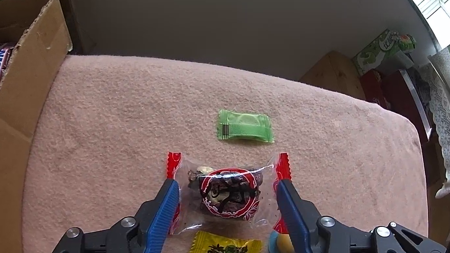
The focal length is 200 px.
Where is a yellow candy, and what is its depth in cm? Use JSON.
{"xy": [223, 251], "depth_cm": 11.6}
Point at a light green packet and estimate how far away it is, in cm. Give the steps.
Position in the image: (244, 127)
Edges: (245, 139), (246, 113)
Apparent span = sqrt((246 - 245)**2 + (139 - 113)**2) = 26 px
Physical span ~ 2.2 cm
Depth = focal length * physical span / apparent span = 200 * 2.2 / 26 = 16.9 cm
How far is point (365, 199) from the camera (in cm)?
18.5
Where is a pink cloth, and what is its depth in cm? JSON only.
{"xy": [117, 126], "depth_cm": 12.9}
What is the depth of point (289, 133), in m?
0.177
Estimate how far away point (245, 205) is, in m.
0.122
